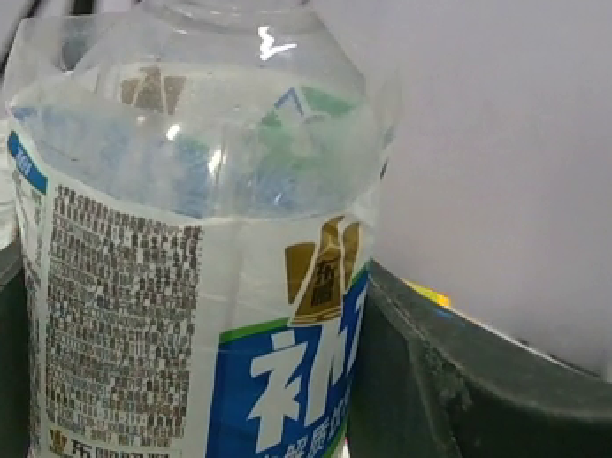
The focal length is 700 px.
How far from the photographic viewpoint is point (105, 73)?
0.318 ft

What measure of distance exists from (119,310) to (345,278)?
3.4 cm

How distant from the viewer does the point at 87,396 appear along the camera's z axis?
101 millimetres

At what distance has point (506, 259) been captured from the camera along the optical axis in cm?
77.5

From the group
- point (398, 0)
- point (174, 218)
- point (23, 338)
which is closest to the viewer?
point (174, 218)

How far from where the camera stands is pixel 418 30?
0.723m

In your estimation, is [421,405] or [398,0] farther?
[398,0]

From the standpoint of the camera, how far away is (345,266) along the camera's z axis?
10.6 cm

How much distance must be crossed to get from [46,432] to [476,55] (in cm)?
67.0

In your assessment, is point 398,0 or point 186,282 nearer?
point 186,282

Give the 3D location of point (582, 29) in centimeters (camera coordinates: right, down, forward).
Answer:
(25.4, -18.6, 67.1)

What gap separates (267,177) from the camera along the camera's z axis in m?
0.092

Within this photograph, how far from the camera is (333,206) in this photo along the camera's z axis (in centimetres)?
10.0

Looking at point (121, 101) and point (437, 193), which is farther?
point (437, 193)

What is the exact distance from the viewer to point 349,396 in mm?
134

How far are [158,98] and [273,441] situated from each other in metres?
0.054

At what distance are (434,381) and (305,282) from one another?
0.022 meters

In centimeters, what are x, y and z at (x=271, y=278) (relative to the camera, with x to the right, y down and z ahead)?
(-0.5, 0.7, 9.6)

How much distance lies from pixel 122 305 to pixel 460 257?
0.723 metres

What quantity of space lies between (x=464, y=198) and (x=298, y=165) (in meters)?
0.692

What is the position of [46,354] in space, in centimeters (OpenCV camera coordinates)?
(-4.0, 1.9, 10.4)

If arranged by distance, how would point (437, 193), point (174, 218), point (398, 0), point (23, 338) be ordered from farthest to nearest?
point (437, 193) → point (398, 0) → point (23, 338) → point (174, 218)

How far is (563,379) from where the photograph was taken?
85 millimetres
